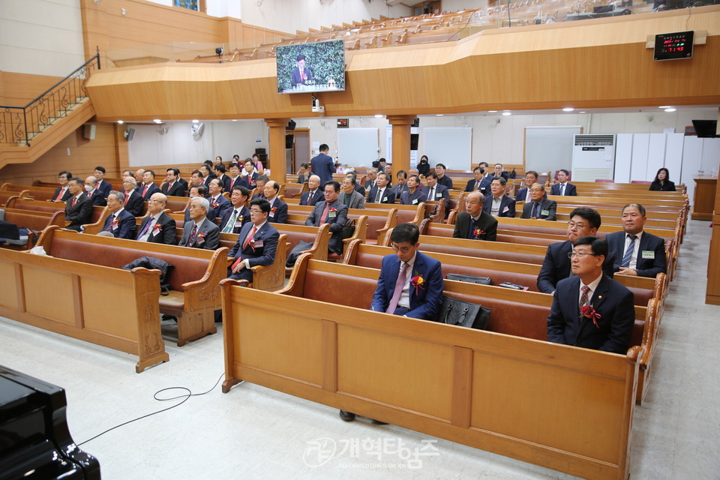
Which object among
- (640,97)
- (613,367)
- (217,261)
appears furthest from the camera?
(640,97)

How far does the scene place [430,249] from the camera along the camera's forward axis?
555cm

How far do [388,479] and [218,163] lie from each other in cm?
1166

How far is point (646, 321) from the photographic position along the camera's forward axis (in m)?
3.08

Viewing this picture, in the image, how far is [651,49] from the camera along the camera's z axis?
716cm

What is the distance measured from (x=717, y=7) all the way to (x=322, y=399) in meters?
7.08

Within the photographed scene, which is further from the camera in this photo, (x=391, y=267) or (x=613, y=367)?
(x=391, y=267)

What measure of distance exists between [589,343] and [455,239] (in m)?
2.46

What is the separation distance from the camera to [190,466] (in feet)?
9.91

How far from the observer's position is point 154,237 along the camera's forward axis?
19.0 feet

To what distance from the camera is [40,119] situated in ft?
41.5

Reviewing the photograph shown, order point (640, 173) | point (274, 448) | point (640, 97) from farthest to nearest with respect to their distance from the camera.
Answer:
point (640, 173) > point (640, 97) > point (274, 448)

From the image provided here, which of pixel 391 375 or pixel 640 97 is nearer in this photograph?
pixel 391 375

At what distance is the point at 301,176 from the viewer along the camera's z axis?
42.6ft

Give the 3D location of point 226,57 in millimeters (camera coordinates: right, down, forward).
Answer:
(-3122, -4282, 12242)

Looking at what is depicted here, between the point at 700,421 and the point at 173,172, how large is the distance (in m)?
9.07

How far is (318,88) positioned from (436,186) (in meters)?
3.29

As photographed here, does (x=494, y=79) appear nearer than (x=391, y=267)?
No

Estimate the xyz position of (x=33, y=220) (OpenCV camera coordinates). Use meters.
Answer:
(-4.87, -0.29, 7.79)

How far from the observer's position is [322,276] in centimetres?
438

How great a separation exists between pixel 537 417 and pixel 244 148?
16765mm

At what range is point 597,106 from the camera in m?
8.12

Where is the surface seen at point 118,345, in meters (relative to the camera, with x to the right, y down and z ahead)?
(-2.06, 0.90, 4.46)
